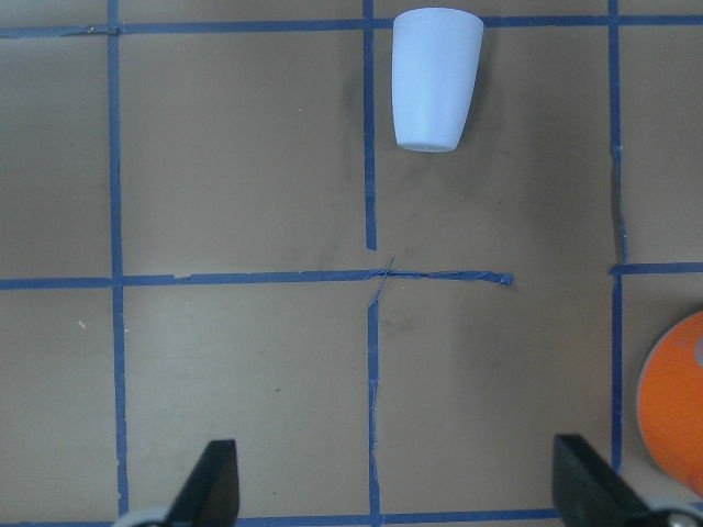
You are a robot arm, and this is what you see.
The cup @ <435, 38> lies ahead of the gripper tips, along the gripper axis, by 273 mm.
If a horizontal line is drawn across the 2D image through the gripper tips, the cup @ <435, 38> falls above it.
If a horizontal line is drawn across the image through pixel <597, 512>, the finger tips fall above it.
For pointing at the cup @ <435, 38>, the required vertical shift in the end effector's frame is up.
